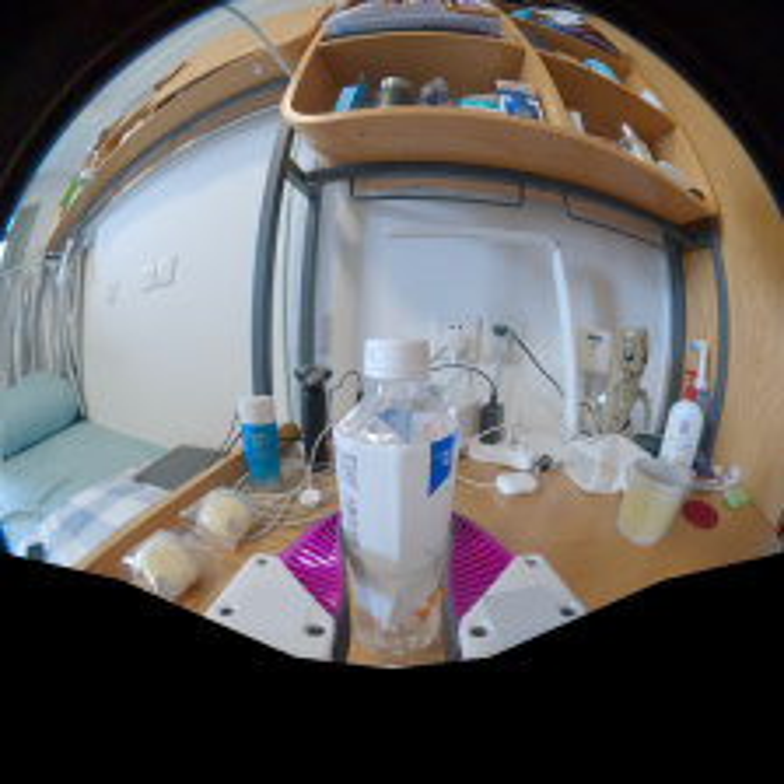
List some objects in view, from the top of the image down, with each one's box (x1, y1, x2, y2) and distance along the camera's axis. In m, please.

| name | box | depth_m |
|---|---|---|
| blue bottle | [238, 396, 280, 490] | 0.340 |
| white power strip | [466, 441, 539, 469] | 0.465 |
| wrapped round bun | [200, 494, 252, 542] | 0.249 |

